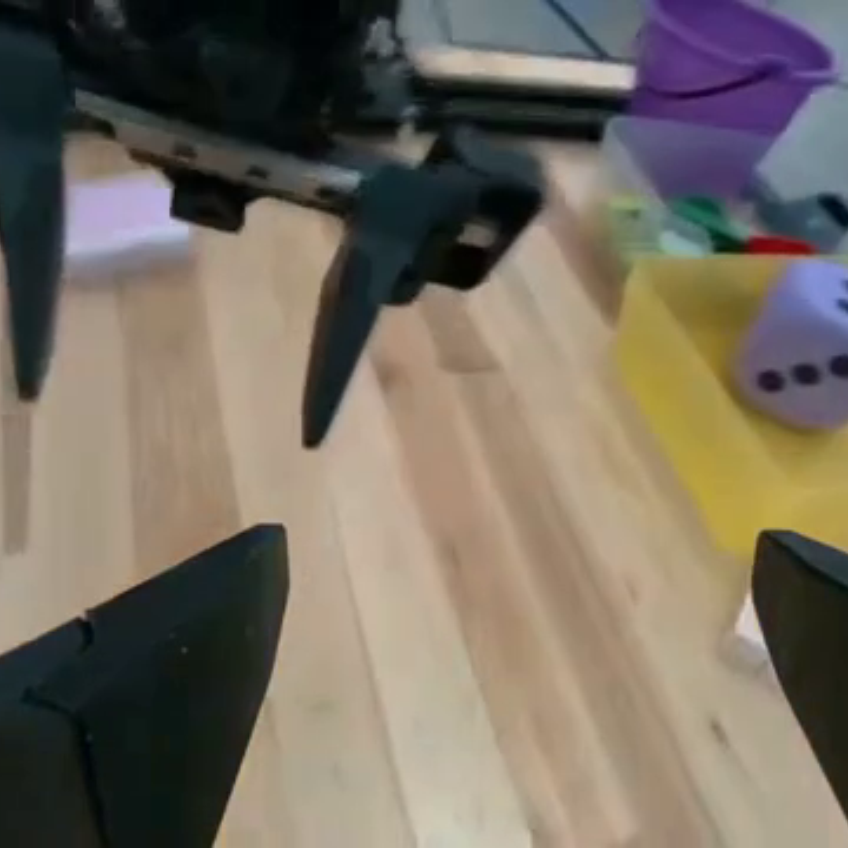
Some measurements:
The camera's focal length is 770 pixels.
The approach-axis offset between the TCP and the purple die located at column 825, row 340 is 33.9cm.
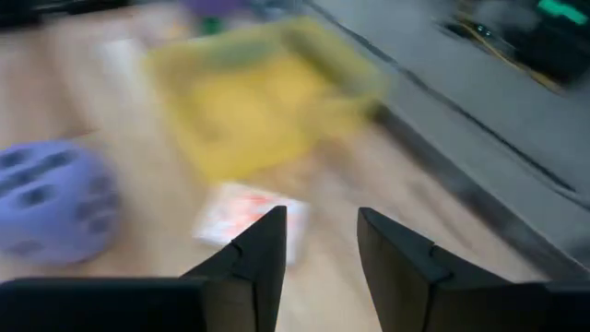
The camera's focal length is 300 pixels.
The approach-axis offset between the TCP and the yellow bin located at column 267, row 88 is 35.6cm.
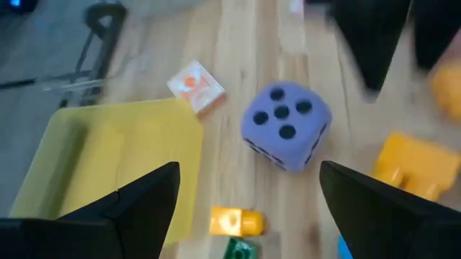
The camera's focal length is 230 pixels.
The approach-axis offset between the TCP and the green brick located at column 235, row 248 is 10.4cm.
